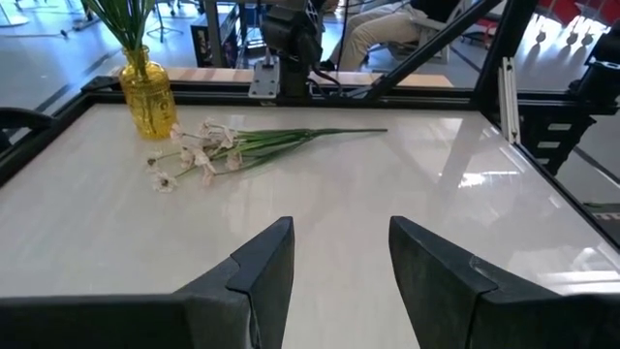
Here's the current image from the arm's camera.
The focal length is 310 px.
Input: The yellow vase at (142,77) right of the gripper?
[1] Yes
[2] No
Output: 2
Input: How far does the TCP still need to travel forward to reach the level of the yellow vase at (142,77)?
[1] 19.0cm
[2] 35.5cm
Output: 2
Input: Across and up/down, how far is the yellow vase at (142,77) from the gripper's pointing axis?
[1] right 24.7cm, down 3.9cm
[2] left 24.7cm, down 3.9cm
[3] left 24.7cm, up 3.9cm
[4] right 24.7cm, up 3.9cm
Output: 3
